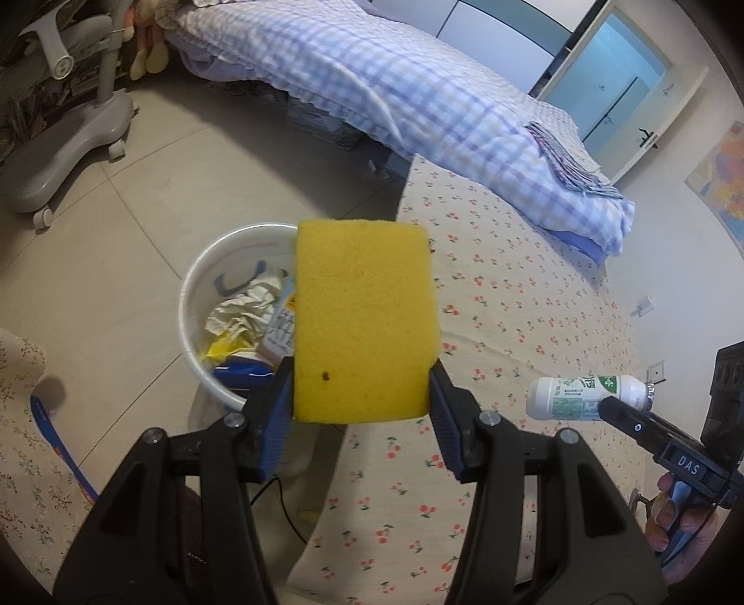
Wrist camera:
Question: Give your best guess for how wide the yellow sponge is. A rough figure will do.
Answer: 6 cm

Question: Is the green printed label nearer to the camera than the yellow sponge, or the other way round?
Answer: the yellow sponge

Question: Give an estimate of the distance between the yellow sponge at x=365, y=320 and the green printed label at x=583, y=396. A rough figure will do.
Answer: 19 cm

